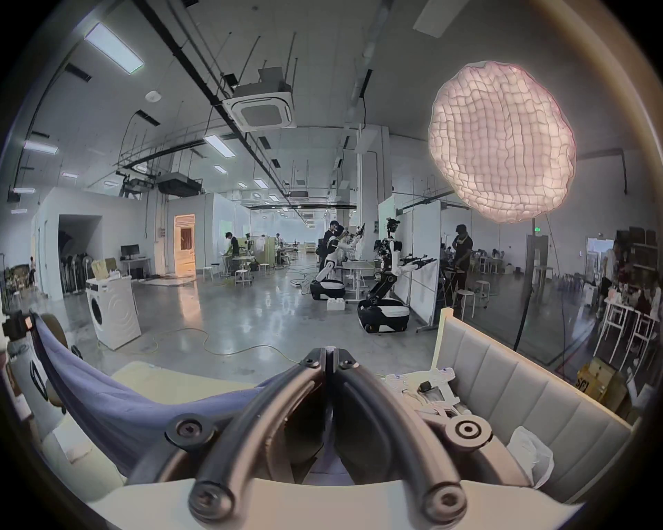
Question: Depth-wise, which is further back, point column 287, row 348 or point column 259, row 375?
Answer: Point column 287, row 348

Question: Depth-wise, which is further back, point column 389, row 361 or point column 198, row 211?
Answer: Point column 198, row 211

Question: Depth-wise, which is further back, point column 242, row 385 or point column 247, row 298?
Answer: Point column 247, row 298

Question: how about point column 218, row 142, is it farther than 6m from the camera
Answer: Nope

Question: If you measured straight from point column 389, row 361 to point column 247, row 298 with a ruler, what would you get?
Answer: 3.27m

Question: How much is the distance from point column 287, row 348 to point column 259, row 375?
Answer: 0.57m

